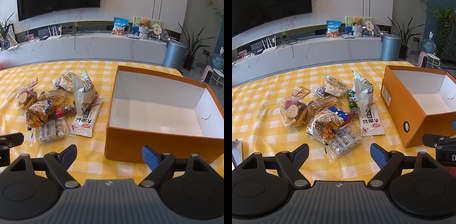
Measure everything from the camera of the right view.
### Report the point-to-point distance between the grey bin @ (x=390, y=46) and the white marble ledge @ (x=304, y=49). In metres, please. Just the number.
1.062

### delta depth the yellow checked cloth @ (x=252, y=106) vs the orange box @ (x=395, y=106) in metres? Just the number.
0.074

### What's the range from the camera to the white marble ledge @ (x=304, y=49) in metres? Just the number.
1.373

### distance from camera to the grey bin @ (x=390, y=46) in metres? Just the number.
1.388

### What's the depth to the point at (x=287, y=30) in metres? Just the number.
1.331

### Please identify which of the point at (x=385, y=15) and the point at (x=293, y=96) is nearest the camera.
point at (x=293, y=96)

### I want to know how far the point at (x=257, y=98) is from the camera. In metres, please. Just the number.
0.431

### Tell me how much more distant the point at (x=392, y=54) is than the point at (x=401, y=121). In metres, please. Just the number.
1.168

